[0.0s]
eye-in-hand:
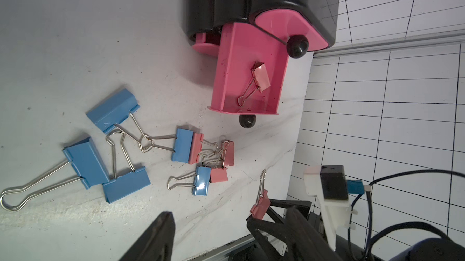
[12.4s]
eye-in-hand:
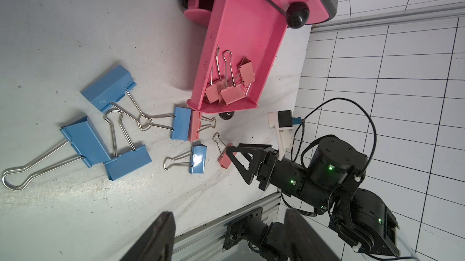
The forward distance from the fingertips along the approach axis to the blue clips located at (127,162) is 11.9 centimeters.
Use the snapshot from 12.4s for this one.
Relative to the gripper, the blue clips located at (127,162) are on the left.
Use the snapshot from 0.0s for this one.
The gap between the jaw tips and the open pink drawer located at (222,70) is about 17.8 centimeters.
